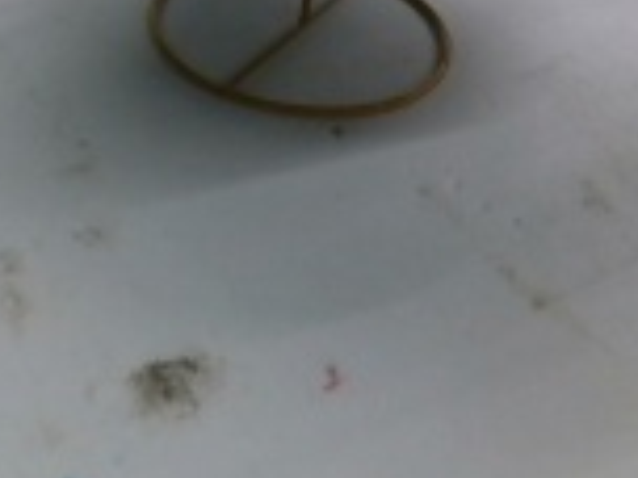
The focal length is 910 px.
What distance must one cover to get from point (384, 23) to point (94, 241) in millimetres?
225

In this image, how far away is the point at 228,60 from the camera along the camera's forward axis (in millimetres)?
447

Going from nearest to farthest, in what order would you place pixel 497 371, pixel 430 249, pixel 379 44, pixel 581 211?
pixel 497 371, pixel 430 249, pixel 581 211, pixel 379 44

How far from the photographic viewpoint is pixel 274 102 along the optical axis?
0.421 metres

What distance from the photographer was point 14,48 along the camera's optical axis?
1.409ft

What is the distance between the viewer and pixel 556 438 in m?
0.317

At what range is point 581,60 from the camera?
1.624 feet

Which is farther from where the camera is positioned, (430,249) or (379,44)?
(379,44)

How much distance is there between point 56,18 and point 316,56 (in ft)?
0.444

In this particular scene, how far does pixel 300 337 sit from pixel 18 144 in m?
0.151

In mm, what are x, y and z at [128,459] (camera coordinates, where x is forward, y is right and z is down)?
(286, -60, 68)

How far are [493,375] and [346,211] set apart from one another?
92mm

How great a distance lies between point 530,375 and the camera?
1.098 feet

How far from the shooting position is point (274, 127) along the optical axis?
0.414 metres

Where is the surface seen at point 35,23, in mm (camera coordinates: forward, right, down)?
(448, -145, -110)

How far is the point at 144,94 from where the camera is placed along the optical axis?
417 millimetres

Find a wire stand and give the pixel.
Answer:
[300,35]

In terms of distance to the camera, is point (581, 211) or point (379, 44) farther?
point (379, 44)
